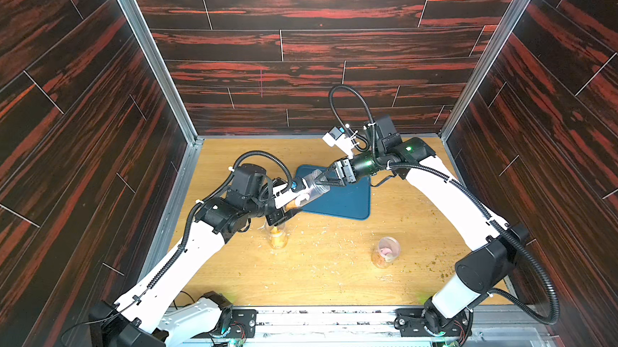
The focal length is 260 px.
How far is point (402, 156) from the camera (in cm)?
52.7
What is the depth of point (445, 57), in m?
0.951
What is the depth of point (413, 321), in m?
0.747
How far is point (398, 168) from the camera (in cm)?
54.2
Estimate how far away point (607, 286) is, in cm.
58.8
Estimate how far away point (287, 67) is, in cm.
96.8
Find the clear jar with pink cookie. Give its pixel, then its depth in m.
(387, 252), 0.837 m
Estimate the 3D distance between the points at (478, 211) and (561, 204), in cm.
42.6
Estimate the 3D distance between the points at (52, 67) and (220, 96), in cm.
55.3
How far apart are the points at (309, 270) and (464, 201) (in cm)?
54.5
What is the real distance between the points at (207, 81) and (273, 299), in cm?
81.3
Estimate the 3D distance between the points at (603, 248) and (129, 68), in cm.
134.3
